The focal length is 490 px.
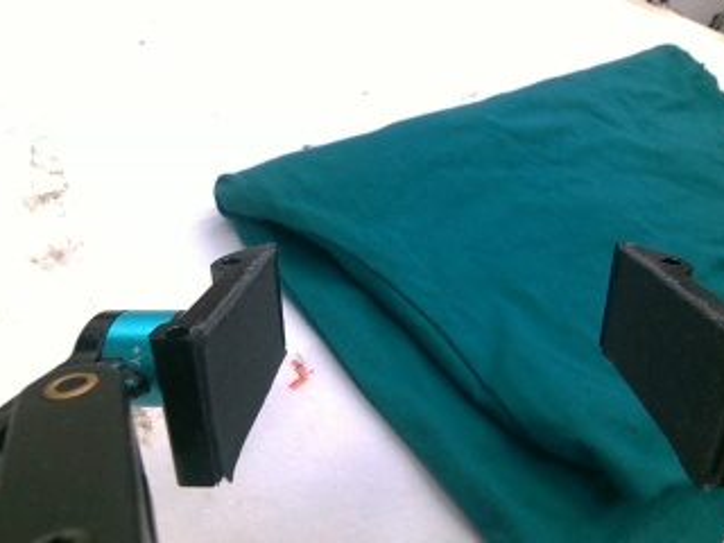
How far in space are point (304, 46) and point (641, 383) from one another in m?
0.332

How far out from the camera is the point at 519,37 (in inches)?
16.42

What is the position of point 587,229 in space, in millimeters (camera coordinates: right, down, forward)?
(107, -20, 225)

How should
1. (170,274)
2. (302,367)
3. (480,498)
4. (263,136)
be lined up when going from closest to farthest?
(480,498) → (302,367) → (170,274) → (263,136)

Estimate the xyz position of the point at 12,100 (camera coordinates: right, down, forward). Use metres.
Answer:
(-0.179, -0.088, 0.265)

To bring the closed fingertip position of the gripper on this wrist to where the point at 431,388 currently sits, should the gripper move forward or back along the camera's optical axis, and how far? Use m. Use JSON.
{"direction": "forward", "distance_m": 0.054}

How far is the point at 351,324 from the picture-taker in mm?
182

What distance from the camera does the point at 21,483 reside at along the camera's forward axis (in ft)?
0.174

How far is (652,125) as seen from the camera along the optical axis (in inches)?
11.99

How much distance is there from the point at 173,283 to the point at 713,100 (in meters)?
0.381

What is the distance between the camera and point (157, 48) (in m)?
0.324

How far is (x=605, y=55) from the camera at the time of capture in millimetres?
414

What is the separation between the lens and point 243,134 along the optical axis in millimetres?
266

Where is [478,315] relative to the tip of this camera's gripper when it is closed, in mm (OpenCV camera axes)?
(25, 9, 69)

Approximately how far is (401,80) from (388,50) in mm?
46

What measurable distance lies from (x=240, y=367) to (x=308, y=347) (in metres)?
0.091

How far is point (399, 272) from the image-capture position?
7.39 inches

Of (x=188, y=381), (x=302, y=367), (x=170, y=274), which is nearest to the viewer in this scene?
(x=188, y=381)

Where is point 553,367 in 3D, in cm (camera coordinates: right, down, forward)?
(6.7, 3.4, 16.8)

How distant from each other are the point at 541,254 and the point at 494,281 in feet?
0.102

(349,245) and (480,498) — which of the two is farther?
(349,245)

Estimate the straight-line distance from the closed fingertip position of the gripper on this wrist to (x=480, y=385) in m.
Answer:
0.062

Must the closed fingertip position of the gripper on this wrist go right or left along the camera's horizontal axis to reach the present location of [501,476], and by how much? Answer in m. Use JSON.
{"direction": "right", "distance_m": 0.024}

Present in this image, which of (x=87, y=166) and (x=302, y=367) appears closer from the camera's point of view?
(x=302, y=367)

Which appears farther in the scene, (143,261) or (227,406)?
(143,261)

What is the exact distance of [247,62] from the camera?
32.5cm

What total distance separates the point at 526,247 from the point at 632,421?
0.274 feet
